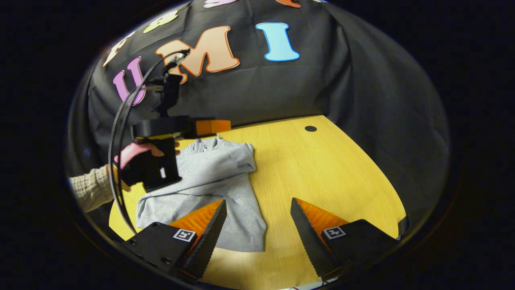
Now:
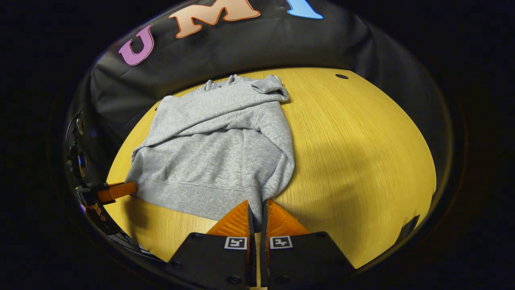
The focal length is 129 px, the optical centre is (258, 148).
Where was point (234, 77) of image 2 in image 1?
[217, 140]
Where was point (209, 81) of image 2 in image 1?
[196, 140]
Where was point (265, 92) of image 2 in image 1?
[237, 165]
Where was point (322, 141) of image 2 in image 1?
[273, 204]
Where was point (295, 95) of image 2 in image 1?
[262, 162]
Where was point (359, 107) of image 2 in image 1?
[315, 167]
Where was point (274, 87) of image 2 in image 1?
[245, 160]
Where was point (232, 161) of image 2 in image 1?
hidden
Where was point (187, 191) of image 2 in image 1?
hidden
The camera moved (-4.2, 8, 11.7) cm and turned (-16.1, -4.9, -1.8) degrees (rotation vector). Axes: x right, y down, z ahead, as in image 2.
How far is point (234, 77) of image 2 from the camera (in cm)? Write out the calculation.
Match in image 1: (217, 140)
Lens distortion: too large to triangulate
Depth ≈ 36.7 cm
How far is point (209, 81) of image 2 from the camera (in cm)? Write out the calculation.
Match in image 1: (196, 140)
Lens distortion: too large to triangulate
Depth ≈ 38.3 cm
